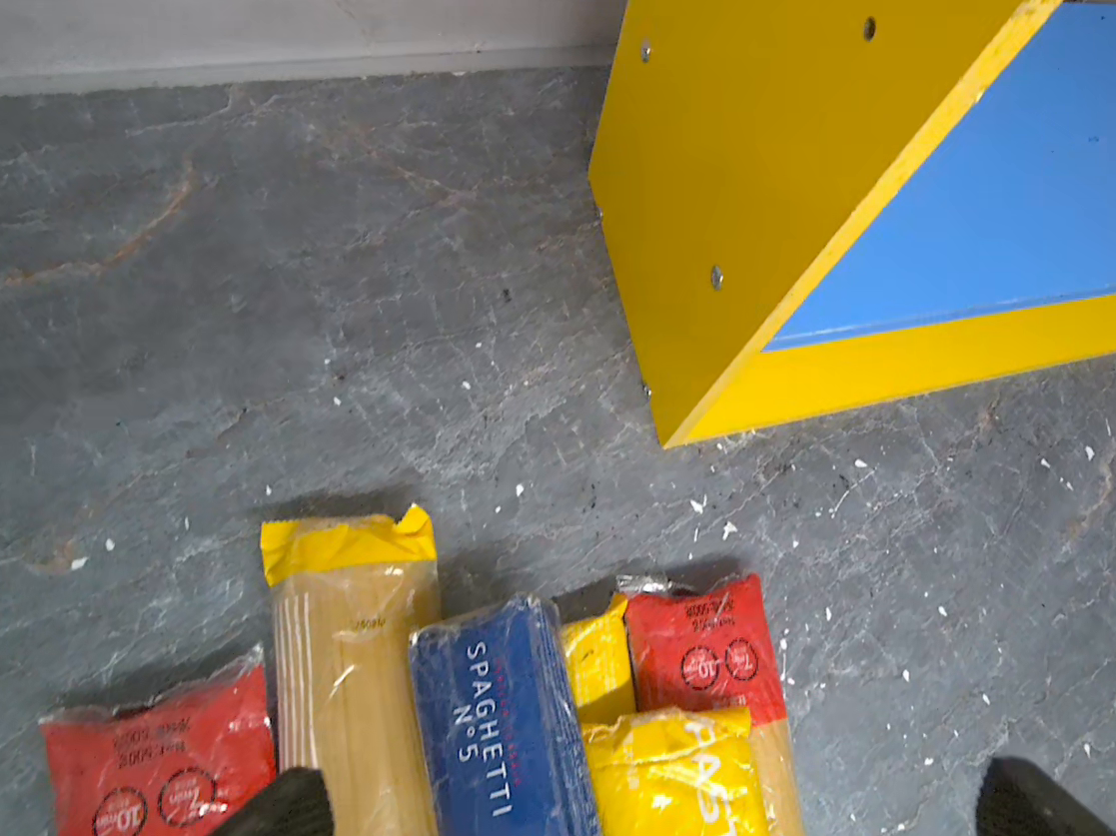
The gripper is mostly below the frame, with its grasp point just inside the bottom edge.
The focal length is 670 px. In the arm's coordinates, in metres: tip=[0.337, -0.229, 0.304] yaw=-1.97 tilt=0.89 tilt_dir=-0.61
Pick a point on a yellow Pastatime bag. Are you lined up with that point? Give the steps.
Yellow Pastatime bag: pixel (675, 782)
Spot straight below the gripper: (520, 756)
Error right in the image ≈ 0.075 m
Error up in the image ≈ -0.012 m
Image right, in the arm's axes = (cos(yaw), sin(yaw)) = (cos(-1.97), sin(-1.97)) = (-0.389, -0.921)
Image up, in the arm's axes = (-sin(yaw), cos(yaw)) = (0.921, -0.389)
Move = error right × image right + error up × image up = 0.075 × (-0.389, -0.921) + (-0.012) × (0.921, -0.389) = (-0.040, -0.064) m
New position = tip + move = (0.337, -0.229) + (-0.040, -0.064) = (0.297, -0.293) m
Distance to move = √((-0.040)² + (-0.064)²) = 0.075 m
Lined up (within 0.02 m)? 0.075 ≥ 0.02, so no
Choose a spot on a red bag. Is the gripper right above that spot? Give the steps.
Red bag: pixel (156, 769)
Spot straight below the gripper: (520, 756)
Error right in the image ≈ -0.150 m
Error up in the image ≈ -0.004 m
Image right, in the arm's axes = (cos(yaw), sin(yaw)) = (cos(-1.97), sin(-1.97)) = (-0.389, -0.921)
Image up, in the arm's axes = (-sin(yaw), cos(yaw)) = (0.921, -0.389)
Move = error right × image right + error up × image up = -0.150 × (-0.389, -0.921) + (-0.004) × (0.921, -0.389) = (0.055, 0.140) m
New position = tip + move = (0.337, -0.229) + (0.055, 0.140) = (0.392, -0.089) m
Distance to move = √(0.055² + 0.140²) = 0.150 m
Lined up (within 0.02 m)? 0.150 ≥ 0.02, so no
